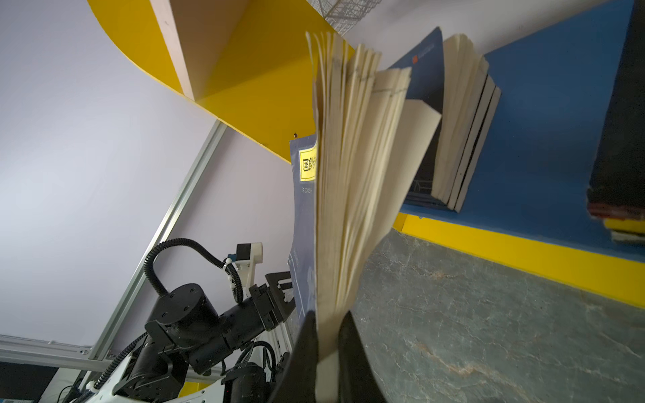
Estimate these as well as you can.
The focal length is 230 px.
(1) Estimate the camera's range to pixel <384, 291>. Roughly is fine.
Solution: Approximately 42 cm
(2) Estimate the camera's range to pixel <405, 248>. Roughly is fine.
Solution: Approximately 42 cm
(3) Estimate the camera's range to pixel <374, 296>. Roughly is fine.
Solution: Approximately 44 cm
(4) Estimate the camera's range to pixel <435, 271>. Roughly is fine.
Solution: Approximately 36 cm
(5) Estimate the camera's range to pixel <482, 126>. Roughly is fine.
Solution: Approximately 22 cm
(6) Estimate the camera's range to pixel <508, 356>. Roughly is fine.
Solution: Approximately 25 cm
